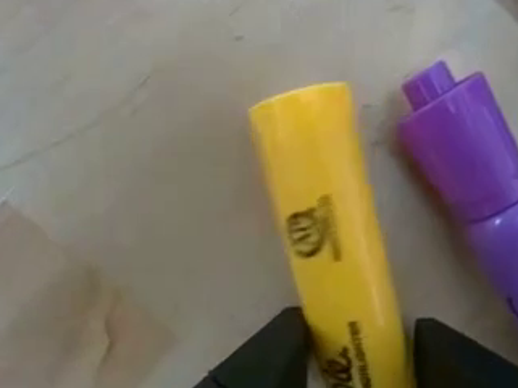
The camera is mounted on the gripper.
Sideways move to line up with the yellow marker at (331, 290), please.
7 millimetres left.
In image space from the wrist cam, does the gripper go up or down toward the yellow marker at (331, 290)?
Up.
